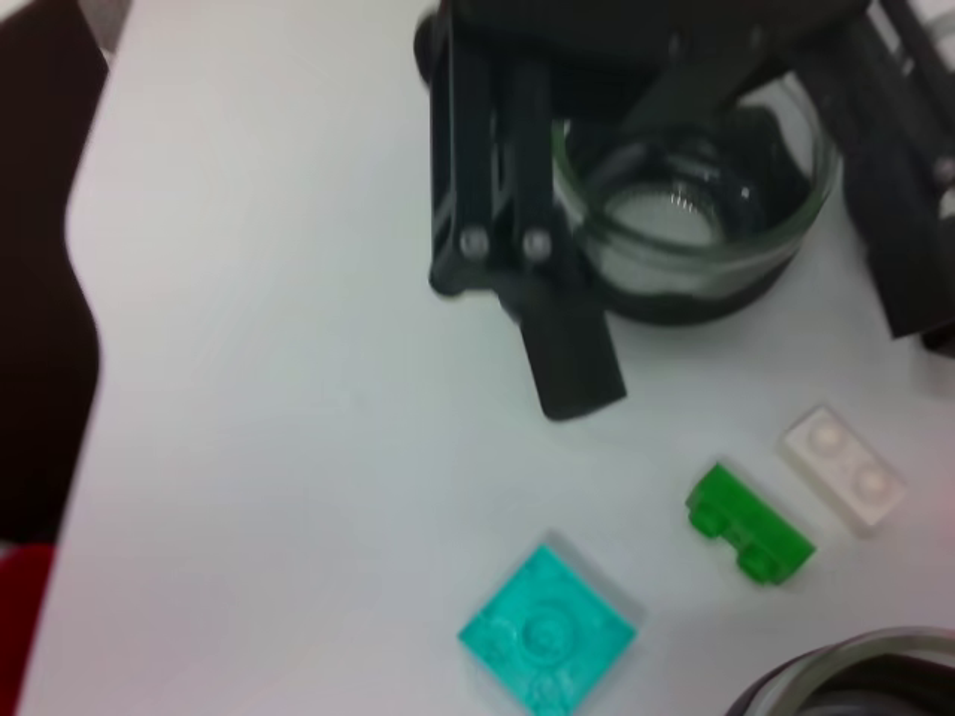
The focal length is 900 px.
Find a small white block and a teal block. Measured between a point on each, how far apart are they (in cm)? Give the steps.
Small white block: at (821, 446), depth ~ 24.4 cm
Teal block: at (548, 637), depth ~ 22.1 cm
Offset in the image plane ~ 8.7 cm
Depth offset = 24.4 - 22.1 = 2.3 cm
Straight-line distance = sqrt(offset in the image plane**2 + depth offset**2) = sqrt(8.7**2 + 2.3**2) = 9.0 cm
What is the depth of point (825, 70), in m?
0.186
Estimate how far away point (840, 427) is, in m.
0.248
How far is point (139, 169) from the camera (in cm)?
29.2
